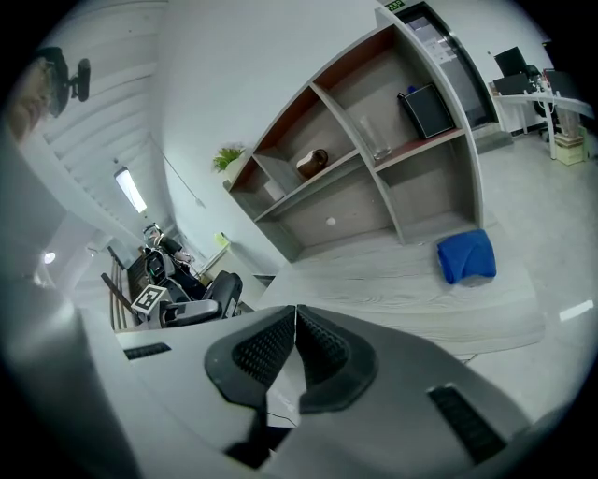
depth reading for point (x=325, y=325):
7.9 cm.
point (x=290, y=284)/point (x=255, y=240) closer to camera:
Point (x=290, y=284).
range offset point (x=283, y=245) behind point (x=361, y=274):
39.1 cm.
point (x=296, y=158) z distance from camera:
53.9 cm.
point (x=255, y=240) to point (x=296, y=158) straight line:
96.7 cm.
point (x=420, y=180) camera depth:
36.4 cm.
